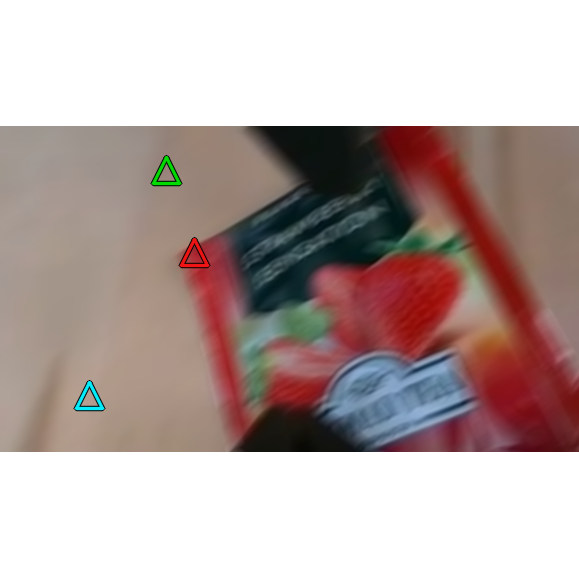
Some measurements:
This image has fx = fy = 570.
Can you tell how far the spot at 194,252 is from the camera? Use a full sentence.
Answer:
The estimated depth of the spot at 194,252 from the camera is 12.9 cm.
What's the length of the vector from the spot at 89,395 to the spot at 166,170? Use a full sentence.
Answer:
The 3D distance between the spot at 89,395 and the spot at 166,170 comes to 5.9 cm.
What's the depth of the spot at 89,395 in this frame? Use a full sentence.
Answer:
The distance from the camera to the spot at 89,395 is 12.4 cm.
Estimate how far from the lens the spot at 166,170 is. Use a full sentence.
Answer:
The z-distance from the camera to the spot at 166,170 is 14.4 cm.
